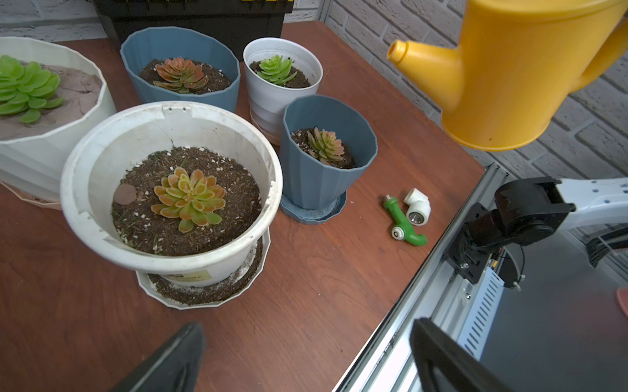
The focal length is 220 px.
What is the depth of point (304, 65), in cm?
40.1
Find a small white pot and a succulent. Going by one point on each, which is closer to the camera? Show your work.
Small white pot: pixel (269, 97), depth ≈ 34.9 cm
Succulent: pixel (190, 195), depth ≈ 20.7 cm
Compare the depths: 20.7 < 34.9
Answer: succulent
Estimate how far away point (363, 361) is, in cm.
29.9
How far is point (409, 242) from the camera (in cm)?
40.1
